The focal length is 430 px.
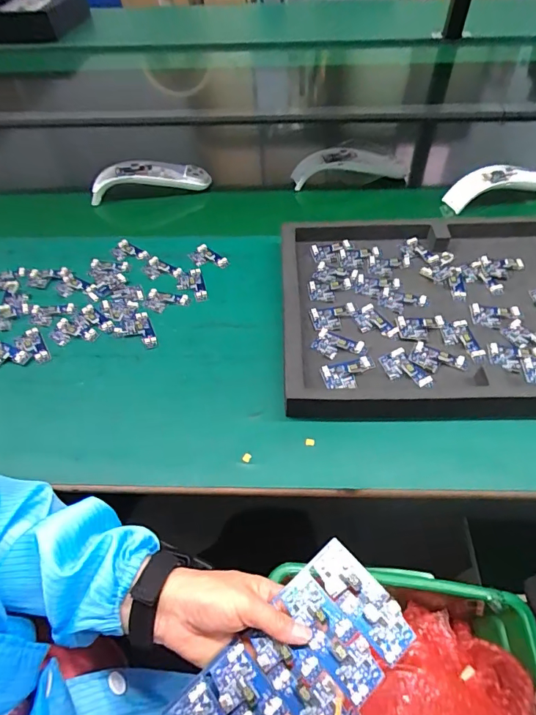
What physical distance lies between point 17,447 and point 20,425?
0.026 meters

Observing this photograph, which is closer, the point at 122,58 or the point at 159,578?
the point at 159,578

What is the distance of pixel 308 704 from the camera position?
32.4cm

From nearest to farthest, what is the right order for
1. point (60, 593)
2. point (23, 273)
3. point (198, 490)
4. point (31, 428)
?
1. point (60, 593)
2. point (198, 490)
3. point (31, 428)
4. point (23, 273)

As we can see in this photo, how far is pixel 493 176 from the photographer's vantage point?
0.675 meters

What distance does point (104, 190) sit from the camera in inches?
28.69

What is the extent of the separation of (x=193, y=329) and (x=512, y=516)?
20.04 inches

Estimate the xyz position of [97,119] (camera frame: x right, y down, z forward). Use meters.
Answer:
(-0.360, -0.504, 0.914)

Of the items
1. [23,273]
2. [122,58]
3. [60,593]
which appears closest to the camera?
[60,593]

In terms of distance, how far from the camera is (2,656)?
0.790 feet

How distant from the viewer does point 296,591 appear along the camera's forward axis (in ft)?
1.223

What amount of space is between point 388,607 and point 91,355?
41.4cm

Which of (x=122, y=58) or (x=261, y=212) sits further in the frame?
(x=122, y=58)

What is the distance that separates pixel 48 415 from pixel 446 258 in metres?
0.521

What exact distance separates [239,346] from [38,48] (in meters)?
1.206

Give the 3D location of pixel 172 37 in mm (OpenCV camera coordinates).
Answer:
(-260, -872, 1177)

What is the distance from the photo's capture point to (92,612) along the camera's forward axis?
0.332 m

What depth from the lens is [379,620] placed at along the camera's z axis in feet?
1.152

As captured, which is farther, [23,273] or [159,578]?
[23,273]

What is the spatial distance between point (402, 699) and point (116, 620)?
284 millimetres

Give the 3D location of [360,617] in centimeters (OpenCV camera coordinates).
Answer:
(7.6, 21.4, 35.4)

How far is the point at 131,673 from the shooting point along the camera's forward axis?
42.0 cm

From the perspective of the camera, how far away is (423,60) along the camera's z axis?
1175 mm
